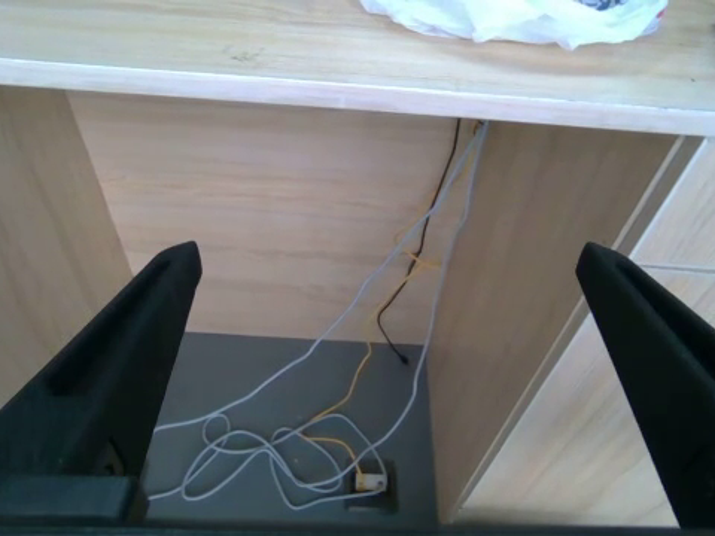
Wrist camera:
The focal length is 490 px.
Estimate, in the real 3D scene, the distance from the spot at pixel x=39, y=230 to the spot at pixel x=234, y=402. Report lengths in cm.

60.7 cm

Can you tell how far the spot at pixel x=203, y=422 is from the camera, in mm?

1200 mm

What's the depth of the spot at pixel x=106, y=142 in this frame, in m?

0.960 m

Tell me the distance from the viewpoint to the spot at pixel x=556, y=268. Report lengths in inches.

22.1 in

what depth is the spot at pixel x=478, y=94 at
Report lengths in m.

0.324 m

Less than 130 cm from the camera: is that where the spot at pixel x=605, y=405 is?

Yes

